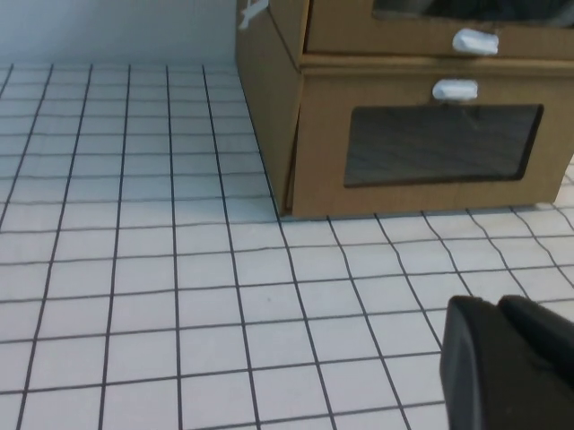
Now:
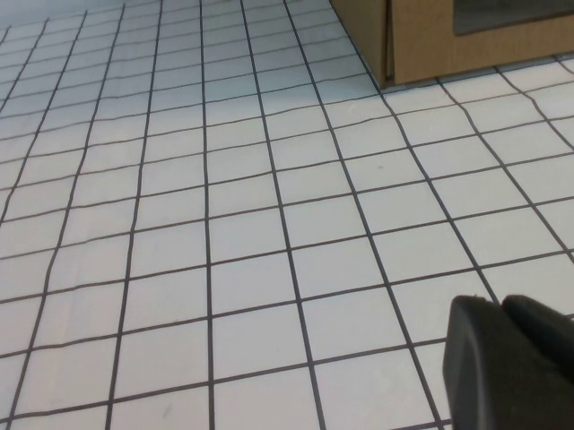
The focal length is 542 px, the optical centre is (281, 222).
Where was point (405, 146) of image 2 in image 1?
[292, 281]
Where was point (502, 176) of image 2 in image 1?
[363, 324]
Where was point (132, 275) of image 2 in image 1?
[30, 387]
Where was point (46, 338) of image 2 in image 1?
out of view
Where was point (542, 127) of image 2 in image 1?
[400, 281]
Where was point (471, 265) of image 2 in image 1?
[326, 411]
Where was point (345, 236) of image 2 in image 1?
[230, 369]
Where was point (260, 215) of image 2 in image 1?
[158, 336]
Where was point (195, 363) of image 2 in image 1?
out of view
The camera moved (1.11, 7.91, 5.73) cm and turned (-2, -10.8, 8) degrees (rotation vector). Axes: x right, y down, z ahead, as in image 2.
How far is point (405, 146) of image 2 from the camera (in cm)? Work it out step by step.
Same point in image 1: (292, 281)
Lens distortion: small
With the camera's turn undone = (292, 281) rotated by (2, 10.8, -8) degrees = (402, 254)
Shift in y = 254 - 146 = 108 px
Pixels from centre = 254 - 222 = 32 px
Depth = (focal length * move down - pixels from centre * move ahead) / shift = (542 * 7.91 - 32 * 5.73) / 108 = (4287.22 - 183.36) / 108 = 4103.86 / 108 = 38.0 cm
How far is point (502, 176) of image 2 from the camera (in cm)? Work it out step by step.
Same point in image 1: (363, 324)
Lens distortion: small
With the camera's turn undone = (363, 324) rotated by (2, 10.8, -8) degrees = (484, 289)
Shift in y = 289 - 176 = 113 px
Pixels from centre = 289 - 222 = 67 px
Depth = (focal length * move down - pixels from centre * move ahead) / shift = (542 * 7.91 - 67 * 5.73) / 113 = (4287.22 - 383.91) / 113 = 3903.31 / 113 = 34.5 cm
